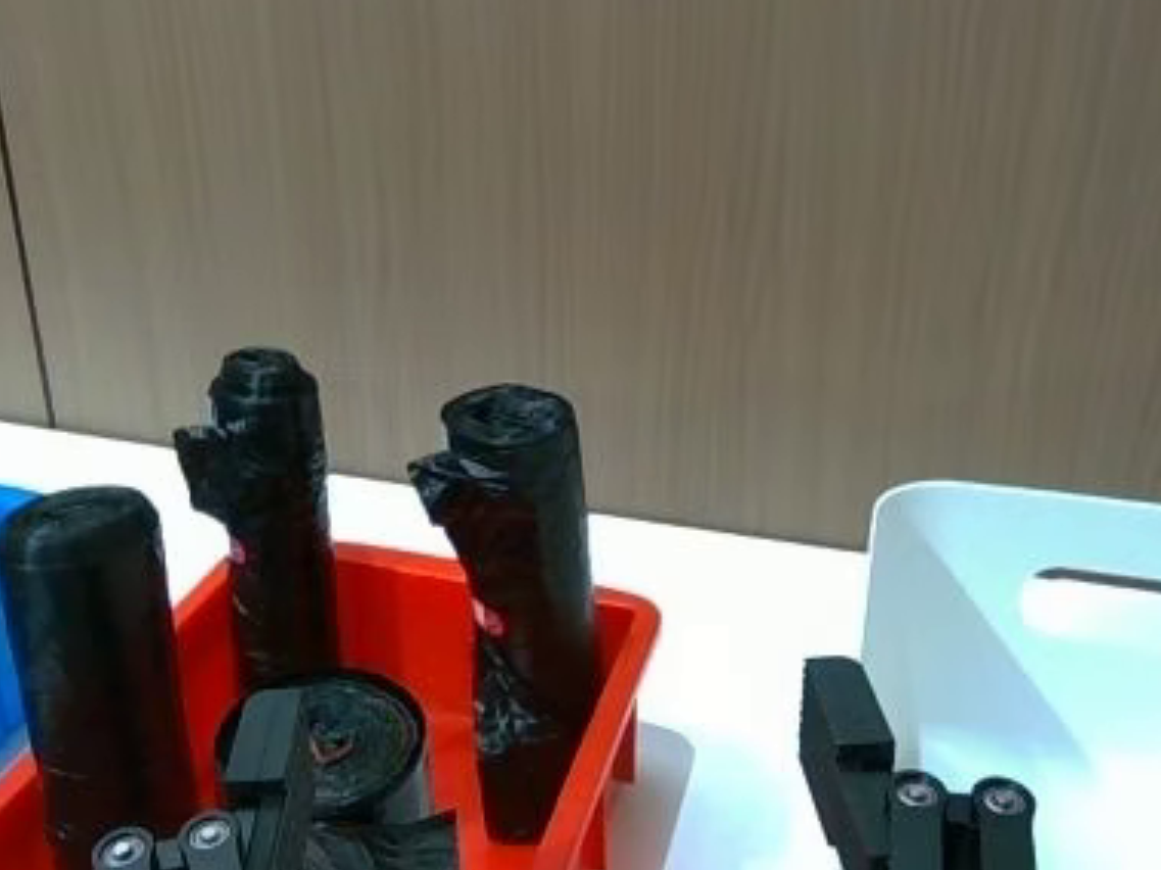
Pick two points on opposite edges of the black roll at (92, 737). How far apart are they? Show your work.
True span ≈ 4.1 cm
Opposite edges: (33, 746), (182, 725)
Span in pixels = √((182 − 33)² + (746 − 725)²) = 150 px
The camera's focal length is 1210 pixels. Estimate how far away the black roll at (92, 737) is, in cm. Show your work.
Depth = focal length × true span / span in pixels = 1210 × 4.1 / 150 = 33.1 cm
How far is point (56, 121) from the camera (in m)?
0.680
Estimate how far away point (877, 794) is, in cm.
14.4
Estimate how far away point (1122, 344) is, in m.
0.553
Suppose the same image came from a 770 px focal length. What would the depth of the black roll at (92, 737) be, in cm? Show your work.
Depth = focal length × true span / span in pixels = 770 × 4.1 / 150 = 21.0 cm
